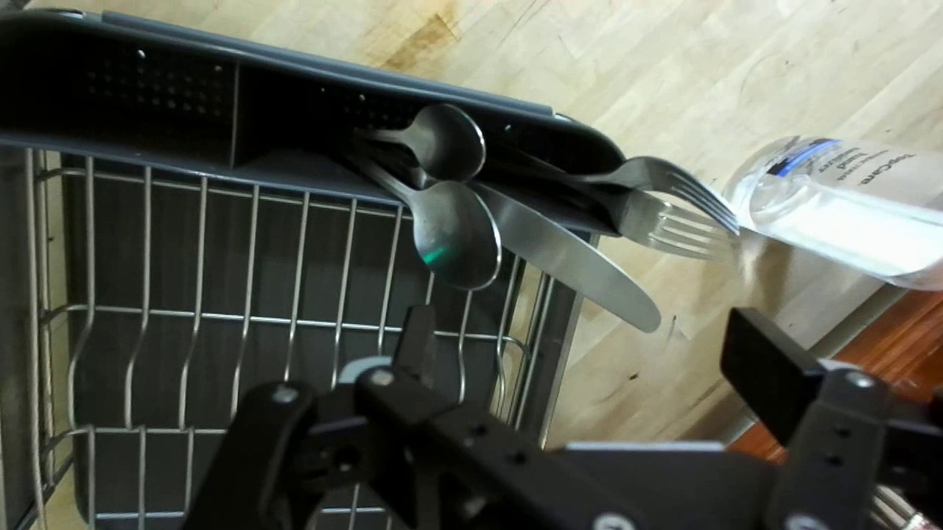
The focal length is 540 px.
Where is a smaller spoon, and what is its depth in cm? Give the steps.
Position in the image: (448, 143)
Opposite edges: (415, 156), (444, 104)
Apparent span = sqrt((444 - 415)^2 + (156 - 104)^2) = 60 px
Real span: about 2.7 cm
Distance from the camera = focal length * real span / apparent span = 540 * 2.7 / 60 = 24.3 cm
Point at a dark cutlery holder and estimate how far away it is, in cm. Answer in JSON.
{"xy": [317, 70], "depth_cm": 23.0}
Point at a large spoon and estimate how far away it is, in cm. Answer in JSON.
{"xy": [457, 235], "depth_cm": 22.2}
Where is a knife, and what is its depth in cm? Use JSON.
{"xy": [575, 258], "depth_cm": 23.0}
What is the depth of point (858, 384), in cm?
11.2
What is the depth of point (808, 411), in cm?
9.6
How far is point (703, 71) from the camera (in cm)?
43.8
